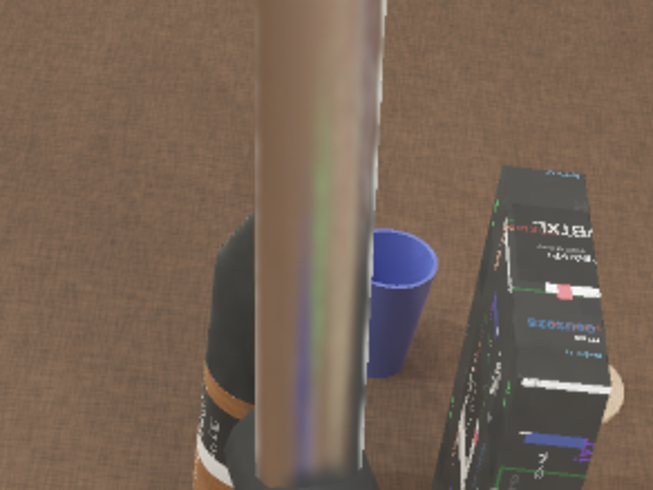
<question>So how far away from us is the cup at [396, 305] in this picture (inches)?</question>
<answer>55.5</answer>
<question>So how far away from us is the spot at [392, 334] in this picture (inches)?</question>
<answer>56.4</answer>
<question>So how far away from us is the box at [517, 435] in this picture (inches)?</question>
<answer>42.5</answer>
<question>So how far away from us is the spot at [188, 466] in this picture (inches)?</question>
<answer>53.9</answer>
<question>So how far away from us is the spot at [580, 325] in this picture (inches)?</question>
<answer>43.0</answer>
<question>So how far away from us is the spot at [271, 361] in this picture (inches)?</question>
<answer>39.9</answer>
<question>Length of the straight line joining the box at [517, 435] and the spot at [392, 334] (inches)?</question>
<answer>14.2</answer>
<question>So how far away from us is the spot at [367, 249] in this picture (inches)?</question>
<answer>38.5</answer>
